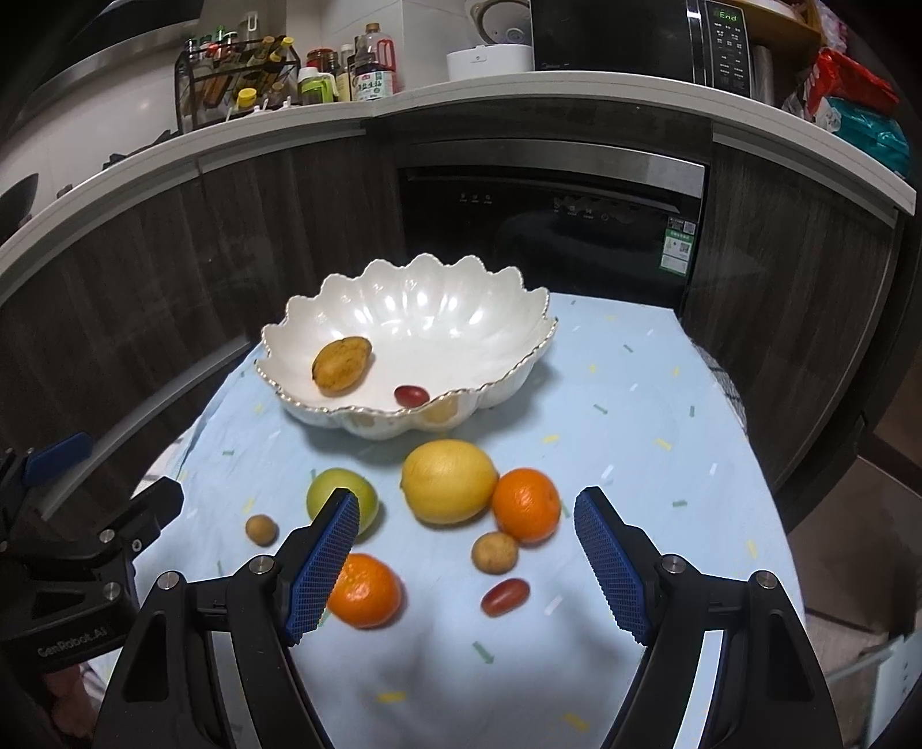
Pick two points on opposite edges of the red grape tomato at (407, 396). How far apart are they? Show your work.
Real size ~ 3.1 cm
Edges: (394, 398), (429, 395)
Apparent size = sqrt((429 - 394)**2 + (398 - 395)**2) = 35 px
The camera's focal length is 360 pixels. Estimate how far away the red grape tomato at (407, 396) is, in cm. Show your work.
Depth = focal length * real size / apparent size = 360 * 3.1 / 35 = 31.9 cm
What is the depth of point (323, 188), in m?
0.555
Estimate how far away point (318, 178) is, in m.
0.538
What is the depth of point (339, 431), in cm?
29.4
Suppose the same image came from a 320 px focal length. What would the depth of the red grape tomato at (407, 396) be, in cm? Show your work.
Depth = focal length * real size / apparent size = 320 * 3.1 / 35 = 28.3 cm
